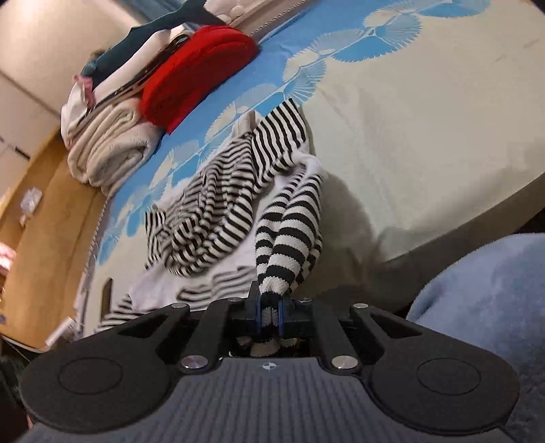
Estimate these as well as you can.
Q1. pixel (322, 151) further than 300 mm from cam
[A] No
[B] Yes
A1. [B] Yes

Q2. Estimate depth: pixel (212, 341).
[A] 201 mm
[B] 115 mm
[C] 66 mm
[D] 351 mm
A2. [C] 66 mm

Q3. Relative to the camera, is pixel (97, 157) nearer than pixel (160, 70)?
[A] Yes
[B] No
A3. [B] No

